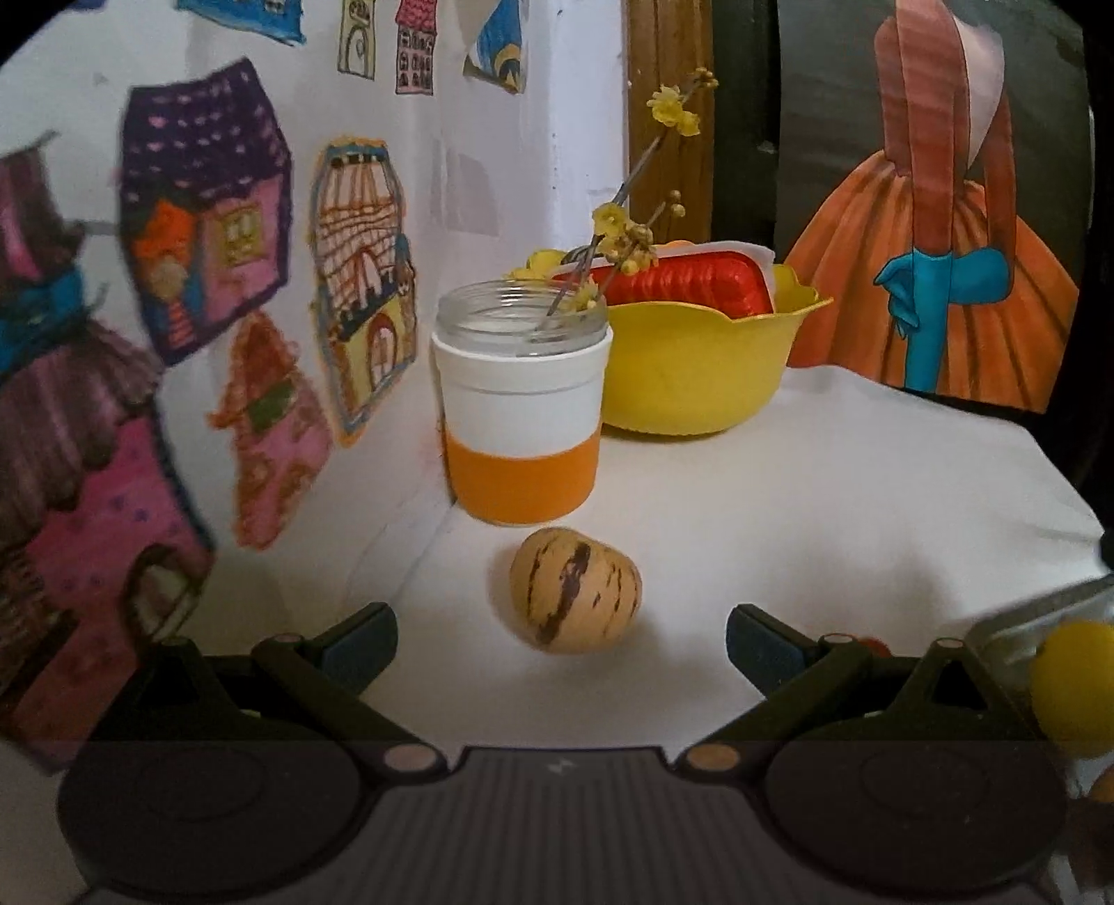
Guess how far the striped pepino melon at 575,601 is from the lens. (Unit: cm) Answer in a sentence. Looking through the camera, the striped pepino melon at 575,601 is about 17cm away.
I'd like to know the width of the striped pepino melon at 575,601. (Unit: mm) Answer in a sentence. The striped pepino melon at 575,601 measures 48mm across.
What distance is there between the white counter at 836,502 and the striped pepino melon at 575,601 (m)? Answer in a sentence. The segment joining the white counter at 836,502 and the striped pepino melon at 575,601 has a length of 0.19m.
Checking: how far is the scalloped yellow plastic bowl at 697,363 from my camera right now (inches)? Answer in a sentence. The camera sees the scalloped yellow plastic bowl at 697,363 at a depth of 11in.
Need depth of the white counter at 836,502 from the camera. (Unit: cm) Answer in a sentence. The white counter at 836,502 sits 28cm from the camera.
